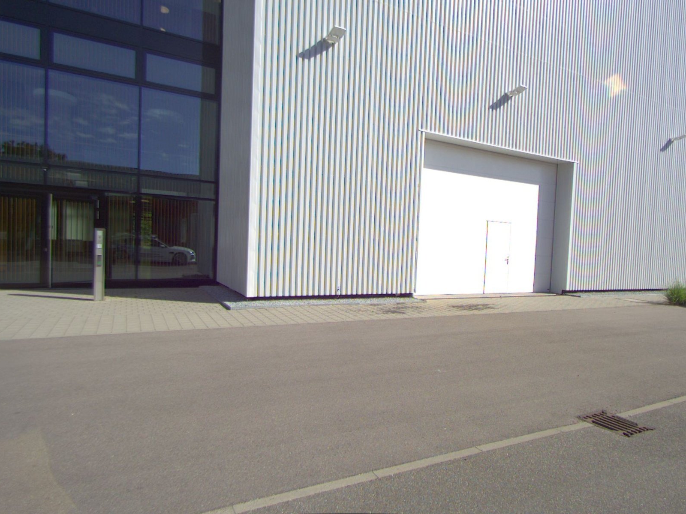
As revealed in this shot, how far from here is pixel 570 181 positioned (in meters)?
14.3

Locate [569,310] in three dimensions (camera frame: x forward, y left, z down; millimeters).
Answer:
(10345, -5642, 1281)

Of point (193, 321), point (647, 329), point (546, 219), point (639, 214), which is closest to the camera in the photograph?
point (193, 321)

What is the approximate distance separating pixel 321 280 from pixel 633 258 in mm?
13405

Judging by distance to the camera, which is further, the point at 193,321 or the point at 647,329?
the point at 647,329

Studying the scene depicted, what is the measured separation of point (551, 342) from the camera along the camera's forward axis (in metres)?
7.04

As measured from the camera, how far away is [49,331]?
612 cm

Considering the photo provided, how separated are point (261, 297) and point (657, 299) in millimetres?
12664

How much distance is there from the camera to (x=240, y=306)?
8728 millimetres

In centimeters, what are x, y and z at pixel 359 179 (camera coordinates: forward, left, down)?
(1056, -40, -187)

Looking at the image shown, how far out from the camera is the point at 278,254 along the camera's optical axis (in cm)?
971

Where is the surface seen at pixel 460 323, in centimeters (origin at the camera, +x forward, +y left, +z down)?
(812, -228, 125)

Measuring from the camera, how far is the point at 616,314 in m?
10.2

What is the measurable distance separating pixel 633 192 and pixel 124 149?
58.0 feet

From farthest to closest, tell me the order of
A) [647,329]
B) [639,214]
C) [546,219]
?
[639,214] > [546,219] > [647,329]

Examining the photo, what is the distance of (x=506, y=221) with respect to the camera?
13868 mm

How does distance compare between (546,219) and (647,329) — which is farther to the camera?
(546,219)

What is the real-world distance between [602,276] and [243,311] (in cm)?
1359

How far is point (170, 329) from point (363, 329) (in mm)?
3107

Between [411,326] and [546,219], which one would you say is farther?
[546,219]

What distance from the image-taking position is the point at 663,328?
343 inches

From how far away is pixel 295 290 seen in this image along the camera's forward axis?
9943 millimetres

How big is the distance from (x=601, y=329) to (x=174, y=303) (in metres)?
8.78
